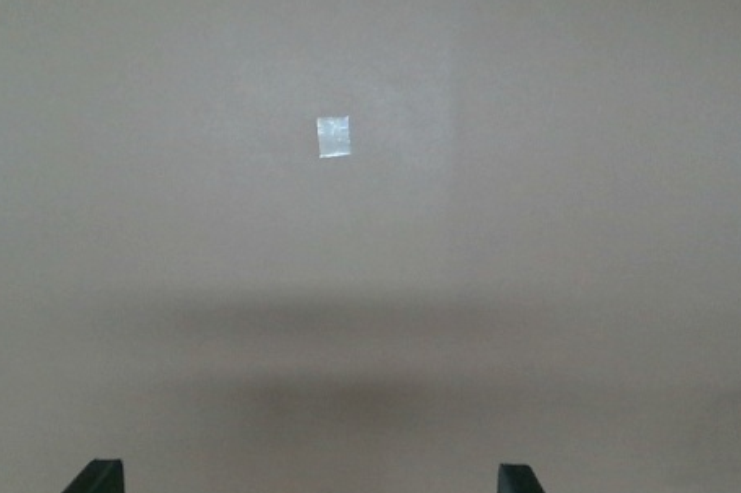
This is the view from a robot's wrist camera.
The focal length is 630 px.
**Along the gripper's pointing direction, would the small pale tape square lie beyond a 28 inches advance?
1: No 2: Yes**
1

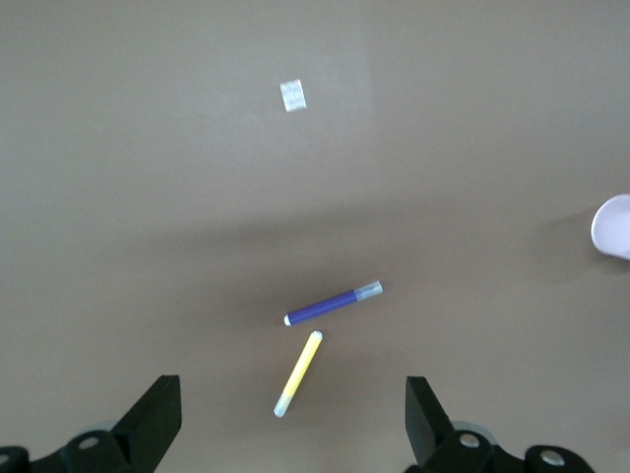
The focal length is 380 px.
**Along the gripper's pointing direction, would the yellow pen near column 316, row 337 lie beyond a 7 inches advance?
1: Yes 2: No**
1

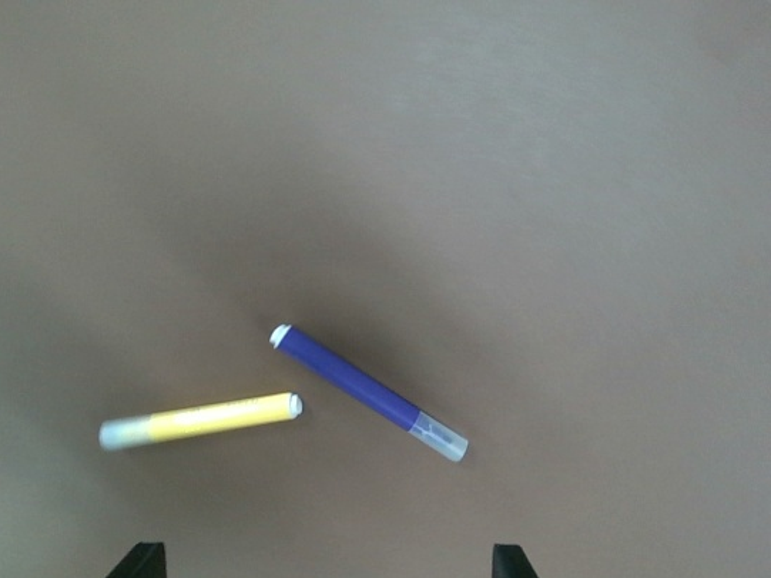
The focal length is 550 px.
**Along the gripper's pointing direction, would the yellow pen near column 124, row 433 lie beyond a 14 inches advance?
1: No 2: Yes**
1

